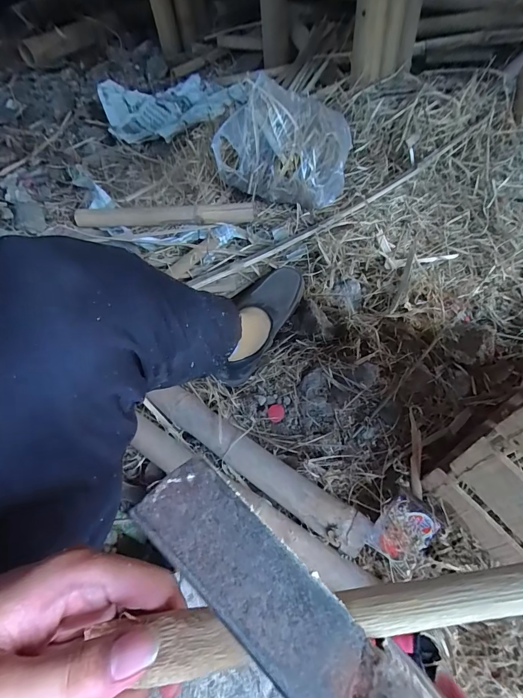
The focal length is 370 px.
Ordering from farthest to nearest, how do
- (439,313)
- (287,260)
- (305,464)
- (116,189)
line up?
(116,189), (287,260), (439,313), (305,464)

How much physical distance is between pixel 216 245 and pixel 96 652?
75.0cm

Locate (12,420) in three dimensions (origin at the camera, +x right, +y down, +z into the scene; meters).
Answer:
(-0.143, 0.041, 0.209)

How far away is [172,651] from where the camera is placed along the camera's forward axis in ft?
0.492

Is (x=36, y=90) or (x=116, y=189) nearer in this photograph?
(x=116, y=189)

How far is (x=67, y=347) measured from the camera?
0.214 m

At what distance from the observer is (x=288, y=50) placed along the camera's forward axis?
1.343 m

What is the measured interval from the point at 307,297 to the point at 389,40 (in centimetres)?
84.0

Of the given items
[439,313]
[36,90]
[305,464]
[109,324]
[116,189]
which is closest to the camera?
[109,324]

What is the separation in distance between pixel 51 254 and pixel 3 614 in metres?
0.183

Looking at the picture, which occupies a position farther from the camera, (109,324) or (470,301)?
(470,301)

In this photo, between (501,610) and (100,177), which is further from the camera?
(100,177)

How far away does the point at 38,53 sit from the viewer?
1.465 metres

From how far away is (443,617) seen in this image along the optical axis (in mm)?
121

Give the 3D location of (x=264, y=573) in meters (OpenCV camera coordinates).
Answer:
(0.001, 0.078, 0.127)

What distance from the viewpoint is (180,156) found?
1052mm

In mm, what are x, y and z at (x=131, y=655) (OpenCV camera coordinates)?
(-50, 118, 141)

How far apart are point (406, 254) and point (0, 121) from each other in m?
1.462

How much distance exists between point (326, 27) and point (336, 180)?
92.0 centimetres

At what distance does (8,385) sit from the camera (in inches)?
7.97

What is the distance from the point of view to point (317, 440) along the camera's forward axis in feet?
1.963

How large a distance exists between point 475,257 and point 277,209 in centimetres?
45.9

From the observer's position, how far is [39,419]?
0.708ft
